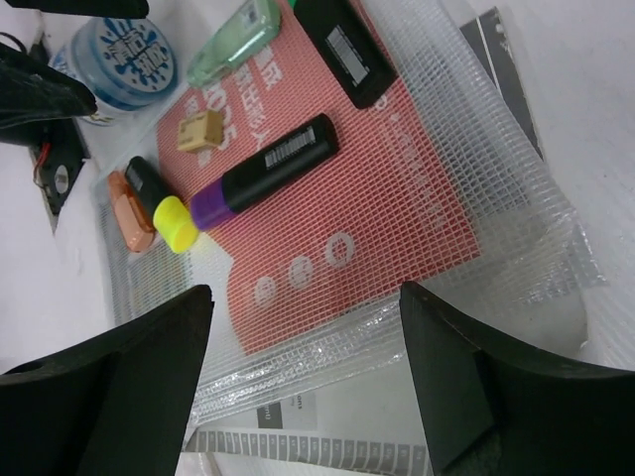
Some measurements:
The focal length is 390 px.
Taking the spot at pixel (344, 79) as the reference, the spot at pixel (137, 302) is farther away by 0.12 metres.
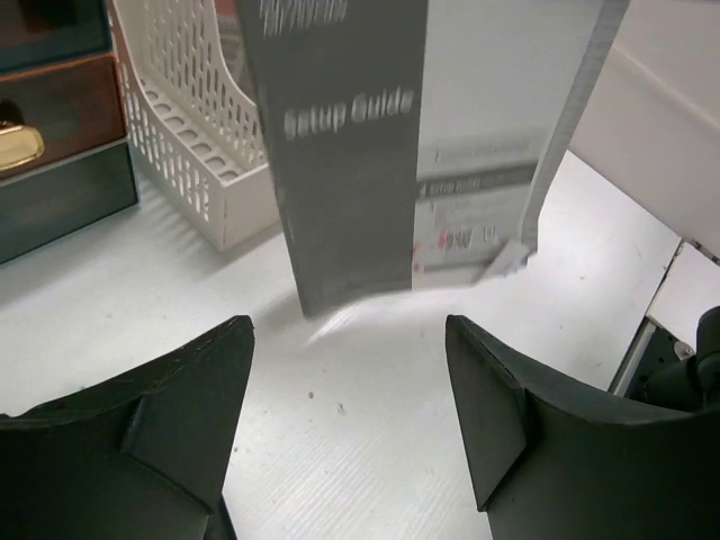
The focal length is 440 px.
Taking the spot at pixel (42, 519) as the reference, the spot at pixel (304, 215) is farther away by 0.20 metres.
